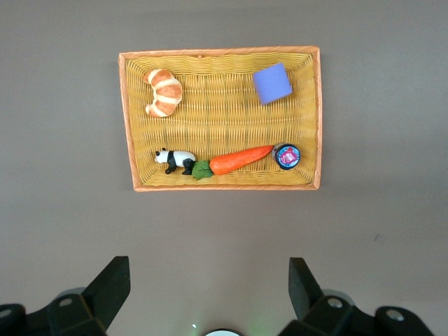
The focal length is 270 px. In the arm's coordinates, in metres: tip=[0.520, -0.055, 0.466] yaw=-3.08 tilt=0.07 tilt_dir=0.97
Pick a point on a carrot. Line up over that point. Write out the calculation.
Carrot: pixel (237, 161)
Where the gripper would land: (230, 170)
Error right in the image: about 0.015 m
Error up in the image: about 0.019 m
Image right, in the arm's axes = (cos(yaw), sin(yaw)) = (cos(-3.08), sin(-3.08)) = (-0.998, -0.062)
Image up, in the arm's axes = (-sin(yaw), cos(yaw)) = (0.062, -0.998)
Move = error right * image right + error up * image up = 0.015 * (-0.998, -0.062) + 0.019 * (0.062, -0.998) = (-0.014, -0.020) m
Goal = tip + move = (0.520, -0.055) + (-0.014, -0.020) = (0.506, -0.075) m
Distance to move = sqrt((-0.014)^2 + (-0.020)^2) = 0.024 m
Lined up to begin with (within 0.02 m)? 0.024 >= 0.02, so no
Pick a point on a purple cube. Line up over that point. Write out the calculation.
Purple cube: pixel (272, 83)
Where the gripper would land: (230, 170)
Error right in the image: about 0.086 m
Error up in the image: about 0.174 m
Image right, in the arm's axes = (cos(yaw), sin(yaw)) = (cos(-3.08), sin(-3.08)) = (-0.998, -0.062)
Image up, in the arm's axes = (-sin(yaw), cos(yaw)) = (0.062, -0.998)
Move = error right * image right + error up * image up = 0.086 * (-0.998, -0.062) + 0.174 * (0.062, -0.998) = (-0.075, -0.179) m
Goal = tip + move = (0.520, -0.055) + (-0.075, -0.179) = (0.445, -0.234) m
Distance to move = sqrt((-0.075)^2 + (-0.179)^2) = 0.194 m
Lined up to begin with (within 0.02 m)? 0.194 >= 0.02, so no
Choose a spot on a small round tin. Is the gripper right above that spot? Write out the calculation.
Small round tin: pixel (287, 156)
Where the gripper would land: (230, 170)
Error right in the image: about 0.112 m
Error up in the image: about 0.033 m
Image right, in the arm's axes = (cos(yaw), sin(yaw)) = (cos(-3.08), sin(-3.08)) = (-0.998, -0.062)
Image up, in the arm's axes = (-sin(yaw), cos(yaw)) = (0.062, -0.998)
Move = error right * image right + error up * image up = 0.112 * (-0.998, -0.062) + 0.033 * (0.062, -0.998) = (-0.110, -0.040) m
Goal = tip + move = (0.520, -0.055) + (-0.110, -0.040) = (0.410, -0.095) m
Distance to move = sqrt((-0.110)^2 + (-0.040)^2) = 0.117 m
Lined up (within 0.02 m)? 0.117 >= 0.02, so no
